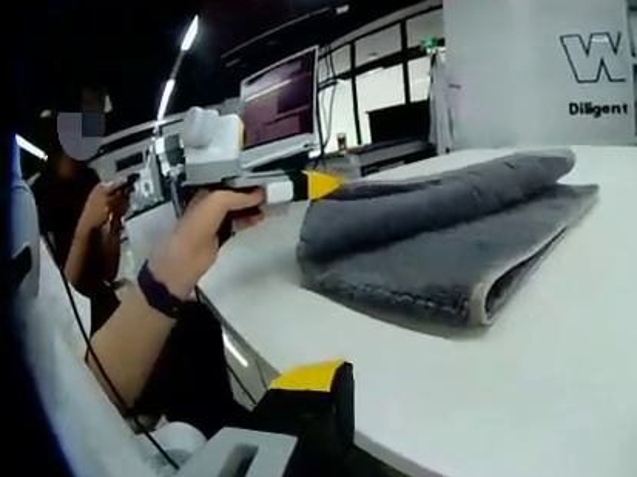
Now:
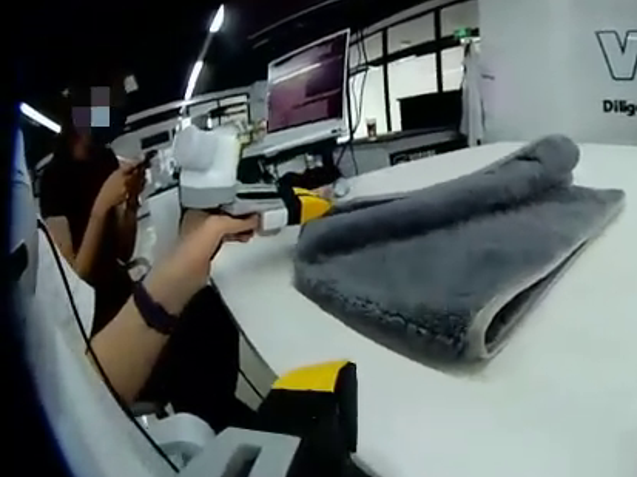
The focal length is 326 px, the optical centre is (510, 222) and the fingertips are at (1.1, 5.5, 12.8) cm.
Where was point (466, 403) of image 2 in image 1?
[467, 372]
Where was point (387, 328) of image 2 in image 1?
[396, 306]
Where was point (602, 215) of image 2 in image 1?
[578, 206]
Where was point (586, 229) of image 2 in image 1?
[566, 217]
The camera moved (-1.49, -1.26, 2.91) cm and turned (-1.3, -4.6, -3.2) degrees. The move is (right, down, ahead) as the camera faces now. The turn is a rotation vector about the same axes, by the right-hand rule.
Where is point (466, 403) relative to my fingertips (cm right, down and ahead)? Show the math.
In image 1: (467, 372)
Lens distortion: too large to triangulate
Depth by eye ≈ 14.0 cm
Right of the camera ≈ -2.1 cm
Down from the camera ≈ 8.8 cm
From the fingertips = (right, down, depth) - fingertips = (-2.1, 8.8, 14.0) - (1.1, 5.5, 12.8) = (-3.2, 3.3, 1.2) cm
Between the fingers? no
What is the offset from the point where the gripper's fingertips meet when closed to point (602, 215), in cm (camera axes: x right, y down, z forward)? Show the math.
In image 1: (578, 206)
Lens distortion: too large to triangulate
Depth by eye ≈ 35.4 cm
Right of the camera ≈ 10.3 cm
Down from the camera ≈ -0.8 cm
From the fingertips = (right, down, depth) - fingertips = (10.3, -0.8, 35.4) - (1.1, 5.5, 12.8) = (9.2, -6.3, 22.6) cm
Between the fingers? no
